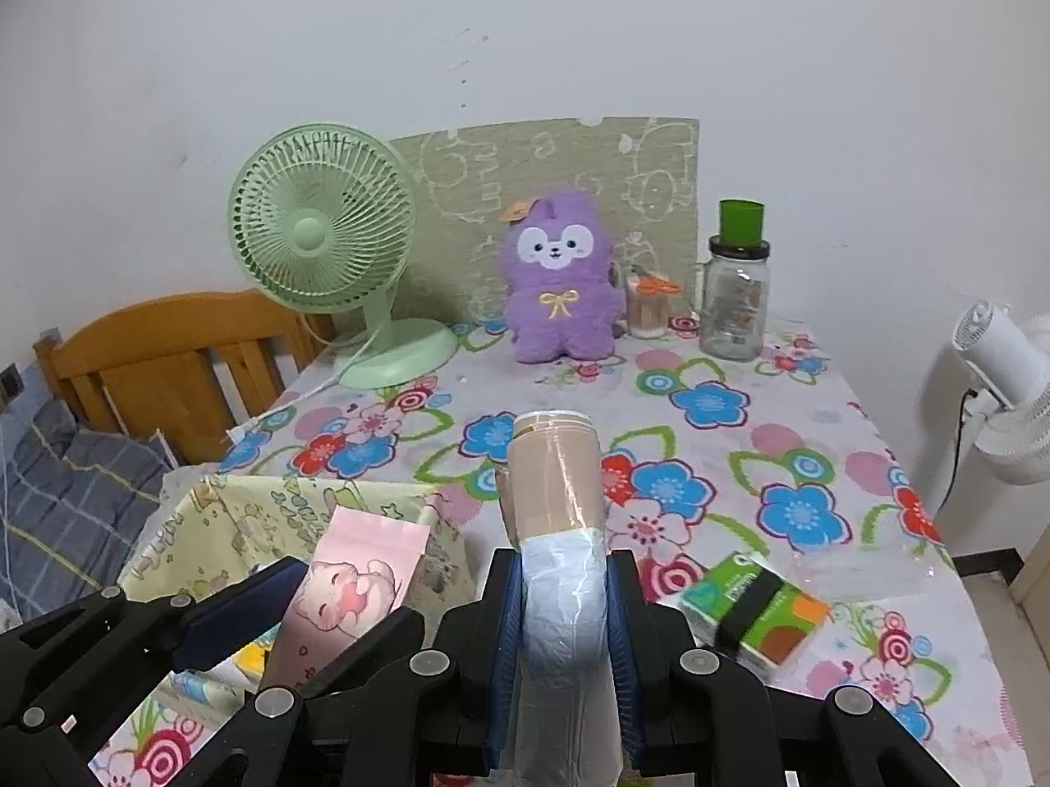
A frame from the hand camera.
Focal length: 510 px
Suppose a depth sensor's output is colored so far things are bright and near things are dark. Which of the green-and-orange tissue pack or the bag roll shows up darker?
the bag roll

Would a camera move just long enough to touch the green-and-orange tissue pack be too short to touch the purple plush toy?
yes

Working leftmost-first in the camera view, which should be grasped before the other, the green desk fan or the purple plush toy?
the green desk fan

If this picture were rotated 180 degrees, would the green-and-orange tissue pack end up to the left or right of the bag roll?
left

If a flashlight at the green-and-orange tissue pack were aimed straight at the bag roll, which way across the photo would its beam point, left or right?
left

If a depth cutoff kept only the closer of the bag roll and the purple plush toy, would the bag roll be cut out?
no

